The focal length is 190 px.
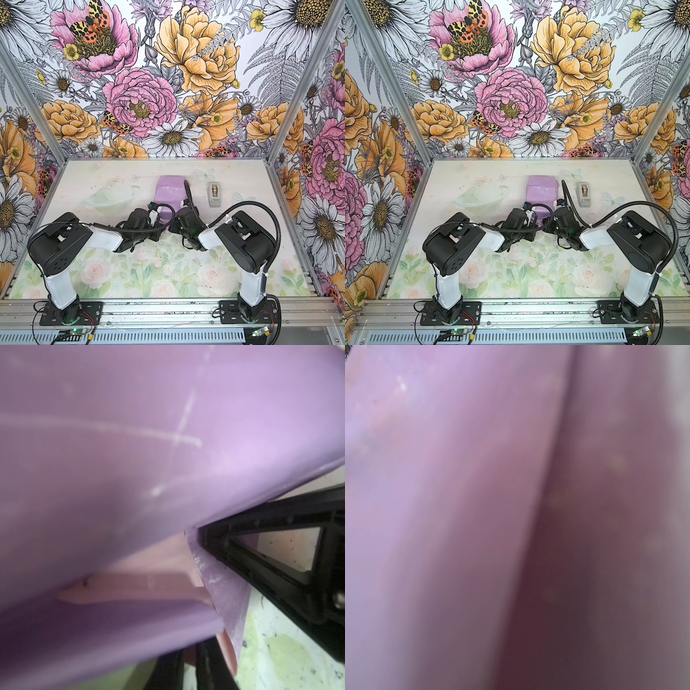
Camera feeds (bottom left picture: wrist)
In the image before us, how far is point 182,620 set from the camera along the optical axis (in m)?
0.084

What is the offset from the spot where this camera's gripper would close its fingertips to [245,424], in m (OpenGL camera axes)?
(0.009, 0.069, 0.050)

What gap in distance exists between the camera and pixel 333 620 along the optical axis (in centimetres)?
7.2

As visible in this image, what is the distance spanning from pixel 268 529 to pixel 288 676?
0.281ft

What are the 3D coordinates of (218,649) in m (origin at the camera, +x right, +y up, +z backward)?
(0.016, -0.043, -0.069)

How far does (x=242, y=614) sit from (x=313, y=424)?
0.100 meters

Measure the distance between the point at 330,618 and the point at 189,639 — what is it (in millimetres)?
57

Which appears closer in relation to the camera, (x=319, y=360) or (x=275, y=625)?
(x=319, y=360)

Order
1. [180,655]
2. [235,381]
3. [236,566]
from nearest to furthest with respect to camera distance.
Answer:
[235,381] → [180,655] → [236,566]

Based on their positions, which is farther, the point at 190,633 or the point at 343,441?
the point at 190,633

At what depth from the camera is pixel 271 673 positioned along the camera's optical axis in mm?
106

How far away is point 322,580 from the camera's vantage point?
0.251 ft

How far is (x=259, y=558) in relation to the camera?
4.06 inches

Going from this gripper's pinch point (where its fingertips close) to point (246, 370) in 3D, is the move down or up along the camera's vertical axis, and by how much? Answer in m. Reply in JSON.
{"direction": "up", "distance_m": 0.082}

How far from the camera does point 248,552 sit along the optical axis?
10.6 cm

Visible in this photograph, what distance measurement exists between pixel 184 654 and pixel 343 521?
0.260 ft

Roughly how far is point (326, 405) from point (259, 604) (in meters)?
0.105

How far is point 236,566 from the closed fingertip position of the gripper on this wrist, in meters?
0.035

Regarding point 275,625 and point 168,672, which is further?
point 275,625

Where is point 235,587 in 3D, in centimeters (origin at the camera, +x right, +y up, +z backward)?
(3.9, -4.0, -11.5)

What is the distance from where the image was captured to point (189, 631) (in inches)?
3.11

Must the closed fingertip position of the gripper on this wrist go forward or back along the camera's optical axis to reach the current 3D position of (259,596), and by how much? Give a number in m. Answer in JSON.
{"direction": "forward", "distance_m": 0.023}

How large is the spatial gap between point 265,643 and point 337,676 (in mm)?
58

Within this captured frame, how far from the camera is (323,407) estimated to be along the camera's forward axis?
0.156ft

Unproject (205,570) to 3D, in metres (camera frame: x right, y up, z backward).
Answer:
(0.020, -0.029, -0.113)

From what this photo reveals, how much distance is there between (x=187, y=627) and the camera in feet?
0.265

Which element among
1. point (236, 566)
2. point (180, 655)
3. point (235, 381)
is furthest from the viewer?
point (236, 566)
